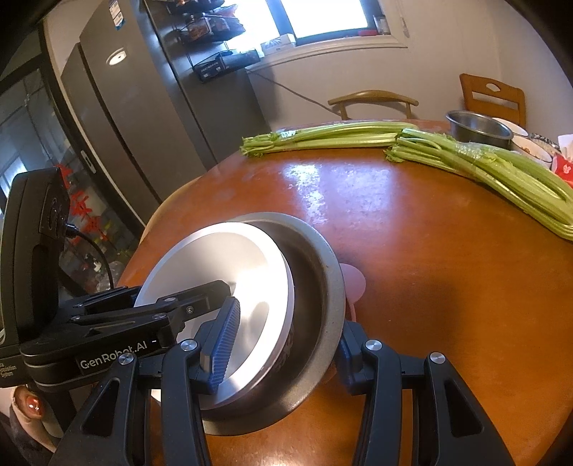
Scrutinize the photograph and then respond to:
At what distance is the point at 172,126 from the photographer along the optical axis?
0.698 m

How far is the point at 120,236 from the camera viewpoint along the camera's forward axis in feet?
4.630

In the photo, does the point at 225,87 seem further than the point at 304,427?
Yes

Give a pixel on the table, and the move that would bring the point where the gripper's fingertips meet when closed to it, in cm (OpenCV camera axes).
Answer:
[430,287], offset (14.1, 0.5, 4.7)

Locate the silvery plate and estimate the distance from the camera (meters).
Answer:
[229, 265], 0.143 meters

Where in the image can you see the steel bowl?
[476,127]

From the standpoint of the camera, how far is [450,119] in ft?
0.925

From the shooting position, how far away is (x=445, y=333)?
0.463 feet

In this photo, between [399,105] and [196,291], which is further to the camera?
[399,105]

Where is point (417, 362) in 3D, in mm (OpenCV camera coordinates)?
(54, 47, 67)

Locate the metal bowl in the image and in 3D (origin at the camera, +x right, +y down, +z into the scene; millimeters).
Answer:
(322,298), at (19, 26, 103)

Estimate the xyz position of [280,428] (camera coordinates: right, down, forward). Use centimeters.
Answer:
(-0.2, 14.8, 13.2)

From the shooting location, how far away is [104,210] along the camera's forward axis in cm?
127.4

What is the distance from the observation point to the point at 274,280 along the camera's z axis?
0.095m

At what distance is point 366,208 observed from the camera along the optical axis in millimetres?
276

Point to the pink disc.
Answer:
(353,283)

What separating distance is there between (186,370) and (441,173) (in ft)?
1.304

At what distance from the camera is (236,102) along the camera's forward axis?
3.136ft

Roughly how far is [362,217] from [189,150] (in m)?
0.778

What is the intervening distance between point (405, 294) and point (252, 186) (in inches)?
12.74

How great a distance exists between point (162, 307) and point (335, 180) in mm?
316

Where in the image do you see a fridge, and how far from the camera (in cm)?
(136, 108), 65.5 cm

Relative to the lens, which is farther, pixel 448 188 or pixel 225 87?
pixel 225 87
